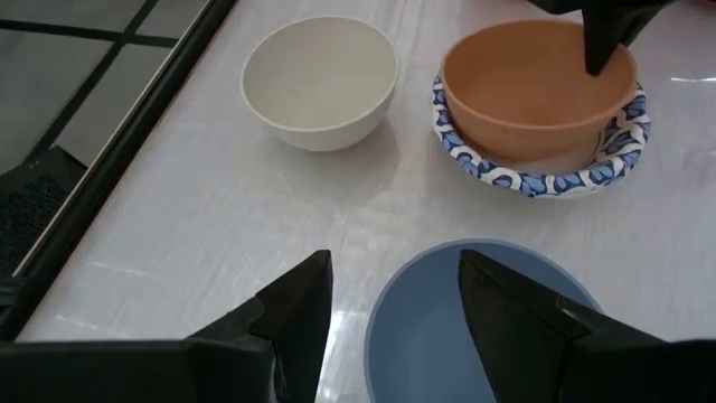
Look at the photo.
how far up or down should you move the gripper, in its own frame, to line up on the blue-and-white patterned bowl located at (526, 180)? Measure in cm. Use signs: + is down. 2.2
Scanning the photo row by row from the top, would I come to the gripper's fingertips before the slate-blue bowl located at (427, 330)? Yes
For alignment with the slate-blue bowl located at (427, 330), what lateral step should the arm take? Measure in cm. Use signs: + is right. 3.9
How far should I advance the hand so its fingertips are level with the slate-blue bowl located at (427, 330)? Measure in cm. 12.4
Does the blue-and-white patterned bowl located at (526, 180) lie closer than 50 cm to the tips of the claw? Yes
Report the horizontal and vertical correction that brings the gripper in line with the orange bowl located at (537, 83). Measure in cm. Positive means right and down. (16.1, -4.7)
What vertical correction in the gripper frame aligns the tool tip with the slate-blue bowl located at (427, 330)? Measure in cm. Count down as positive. 12.4
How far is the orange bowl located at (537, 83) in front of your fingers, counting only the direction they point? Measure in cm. 27.5
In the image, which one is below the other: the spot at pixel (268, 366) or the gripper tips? The spot at pixel (268, 366)
